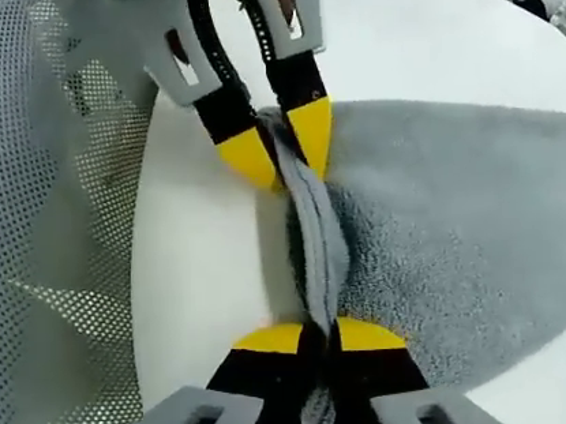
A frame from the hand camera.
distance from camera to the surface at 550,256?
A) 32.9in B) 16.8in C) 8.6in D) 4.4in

D) 4.4in

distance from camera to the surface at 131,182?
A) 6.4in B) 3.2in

A) 6.4in

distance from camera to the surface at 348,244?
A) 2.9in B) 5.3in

B) 5.3in

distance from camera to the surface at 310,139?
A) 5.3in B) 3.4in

A) 5.3in

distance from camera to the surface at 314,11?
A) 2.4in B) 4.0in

B) 4.0in

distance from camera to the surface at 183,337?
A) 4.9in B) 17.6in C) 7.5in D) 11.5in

A) 4.9in

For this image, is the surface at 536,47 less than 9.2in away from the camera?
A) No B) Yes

A) No

